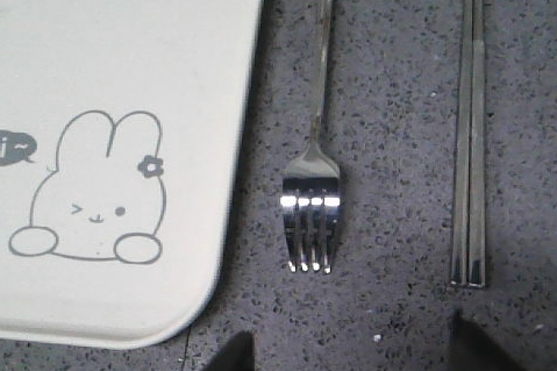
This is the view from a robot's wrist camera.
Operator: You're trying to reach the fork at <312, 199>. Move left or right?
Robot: left
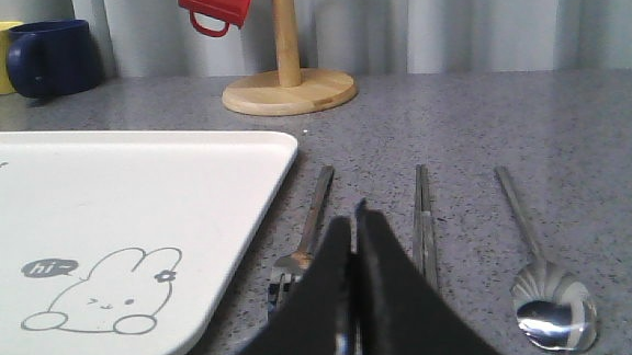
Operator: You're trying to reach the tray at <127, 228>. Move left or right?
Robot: left
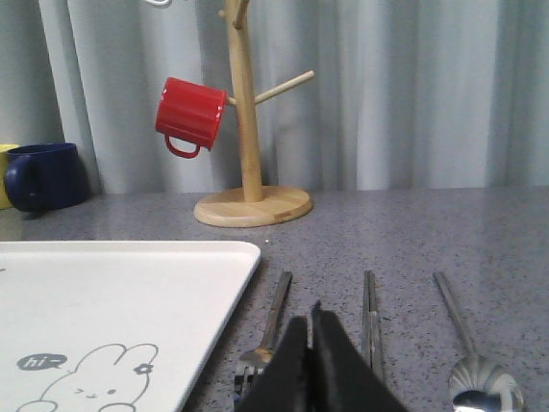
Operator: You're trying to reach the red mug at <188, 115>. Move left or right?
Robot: left
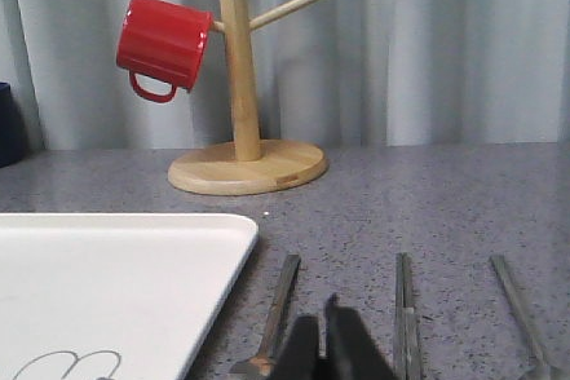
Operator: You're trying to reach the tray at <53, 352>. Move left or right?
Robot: left
